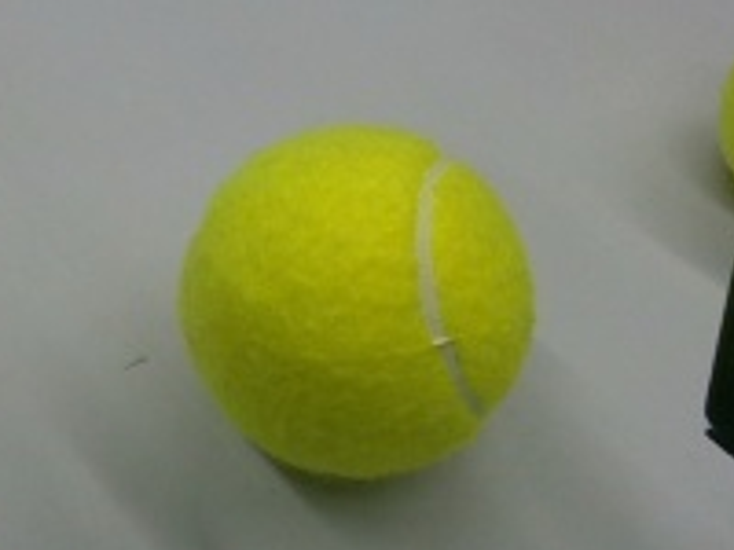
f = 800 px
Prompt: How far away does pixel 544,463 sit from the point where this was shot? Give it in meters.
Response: 0.182

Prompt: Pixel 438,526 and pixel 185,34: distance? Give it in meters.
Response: 0.171

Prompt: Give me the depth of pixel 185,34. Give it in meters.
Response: 0.252

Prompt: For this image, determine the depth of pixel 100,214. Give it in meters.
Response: 0.201

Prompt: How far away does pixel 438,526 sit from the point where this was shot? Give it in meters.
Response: 0.169

